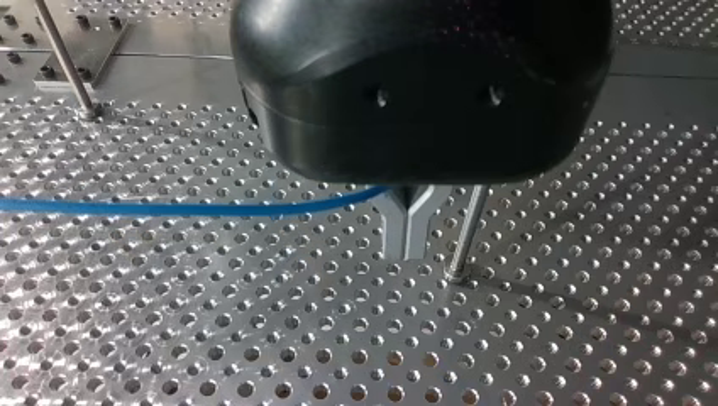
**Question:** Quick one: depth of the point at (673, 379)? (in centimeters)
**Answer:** 28.8 centimeters

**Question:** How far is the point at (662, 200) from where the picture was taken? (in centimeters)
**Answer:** 37.3 centimeters

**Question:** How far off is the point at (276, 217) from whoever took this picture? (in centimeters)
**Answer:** 35.2 centimeters

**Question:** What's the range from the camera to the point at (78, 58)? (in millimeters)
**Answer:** 451 millimeters

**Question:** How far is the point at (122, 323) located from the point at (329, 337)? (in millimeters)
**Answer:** 119 millimeters

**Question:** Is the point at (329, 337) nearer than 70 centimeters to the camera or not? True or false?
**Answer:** true

